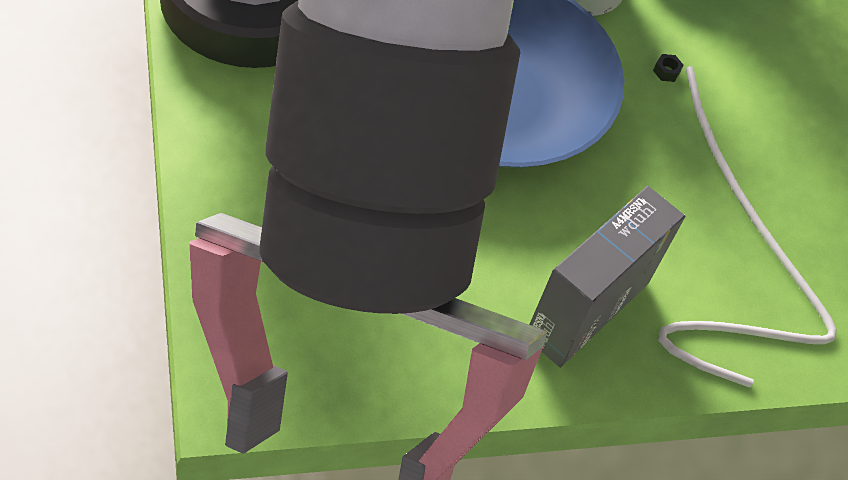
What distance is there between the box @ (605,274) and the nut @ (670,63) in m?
0.238 meters.
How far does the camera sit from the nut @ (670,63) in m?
0.886 meters.
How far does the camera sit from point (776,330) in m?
0.779 meters.
